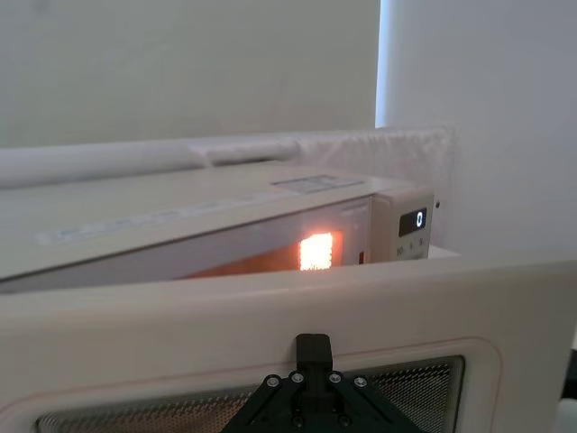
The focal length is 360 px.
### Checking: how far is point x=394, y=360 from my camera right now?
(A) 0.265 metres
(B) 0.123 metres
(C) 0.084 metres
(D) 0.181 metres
(D) 0.181 metres

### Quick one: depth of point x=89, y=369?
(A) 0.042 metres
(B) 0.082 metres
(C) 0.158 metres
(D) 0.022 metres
(C) 0.158 metres

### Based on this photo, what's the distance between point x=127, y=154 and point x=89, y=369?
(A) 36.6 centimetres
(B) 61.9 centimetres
(A) 36.6 centimetres

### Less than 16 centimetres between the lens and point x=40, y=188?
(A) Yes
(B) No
(B) No

